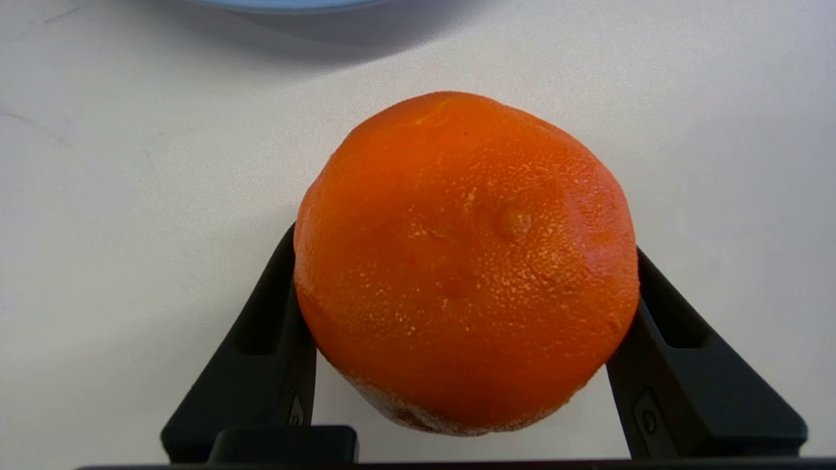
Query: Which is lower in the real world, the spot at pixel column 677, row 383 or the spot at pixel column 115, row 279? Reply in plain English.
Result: The spot at pixel column 115, row 279 is lower.
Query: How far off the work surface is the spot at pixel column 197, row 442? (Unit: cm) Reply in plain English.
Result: Its height is 7.8 cm.
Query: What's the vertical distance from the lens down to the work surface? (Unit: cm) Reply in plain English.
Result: The camera is at 14.4 cm.
